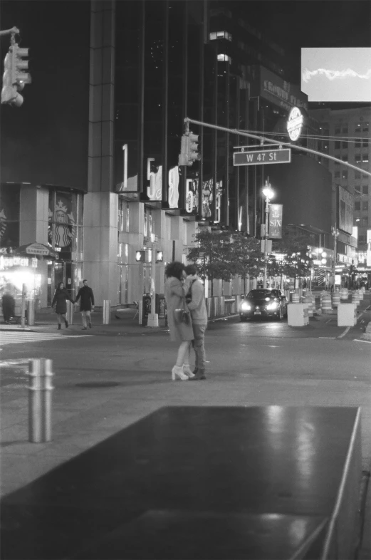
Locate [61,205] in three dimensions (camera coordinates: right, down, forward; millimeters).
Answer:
(-7211, -4331, 44594)

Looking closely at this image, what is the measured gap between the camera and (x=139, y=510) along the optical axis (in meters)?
3.48

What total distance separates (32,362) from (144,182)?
4160 cm

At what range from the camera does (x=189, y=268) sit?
14.0 m

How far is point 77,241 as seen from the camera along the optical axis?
46.2 meters

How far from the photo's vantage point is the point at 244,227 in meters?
72.4

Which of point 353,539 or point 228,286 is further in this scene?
point 228,286

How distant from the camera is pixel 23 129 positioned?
42.1 metres

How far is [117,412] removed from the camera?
10.2 meters

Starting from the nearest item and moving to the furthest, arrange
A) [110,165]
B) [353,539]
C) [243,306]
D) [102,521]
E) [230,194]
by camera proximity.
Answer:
[102,521] < [353,539] < [243,306] < [110,165] < [230,194]

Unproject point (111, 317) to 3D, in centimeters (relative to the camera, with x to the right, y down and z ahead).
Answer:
(-378, 191, 3909)

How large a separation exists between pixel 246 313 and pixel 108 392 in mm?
25370

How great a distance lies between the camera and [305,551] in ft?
9.76

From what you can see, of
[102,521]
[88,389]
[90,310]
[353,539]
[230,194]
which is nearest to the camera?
[102,521]

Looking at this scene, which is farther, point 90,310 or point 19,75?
point 90,310

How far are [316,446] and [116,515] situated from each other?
188 centimetres

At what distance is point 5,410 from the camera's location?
10.4 metres

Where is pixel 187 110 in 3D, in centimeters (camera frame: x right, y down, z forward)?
(15, -1220, 5506)

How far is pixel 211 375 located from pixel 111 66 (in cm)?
3477

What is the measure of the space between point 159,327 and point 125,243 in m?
19.9

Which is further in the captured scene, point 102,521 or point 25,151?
point 25,151

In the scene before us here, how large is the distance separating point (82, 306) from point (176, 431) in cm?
2385

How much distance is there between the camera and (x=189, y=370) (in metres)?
14.0
